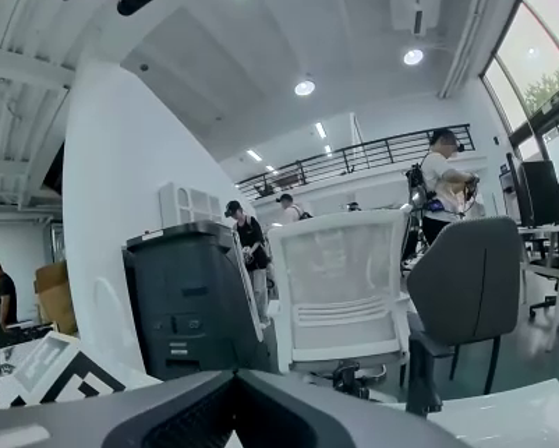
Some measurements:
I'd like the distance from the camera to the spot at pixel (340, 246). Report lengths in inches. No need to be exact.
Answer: 26 in
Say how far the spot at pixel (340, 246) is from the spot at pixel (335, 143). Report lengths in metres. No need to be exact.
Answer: 6.06 m
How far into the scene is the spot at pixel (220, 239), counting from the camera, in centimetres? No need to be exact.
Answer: 100 cm
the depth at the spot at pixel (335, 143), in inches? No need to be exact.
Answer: 239 in
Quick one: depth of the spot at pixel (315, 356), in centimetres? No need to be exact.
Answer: 63 cm
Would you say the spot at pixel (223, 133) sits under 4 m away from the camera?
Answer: no
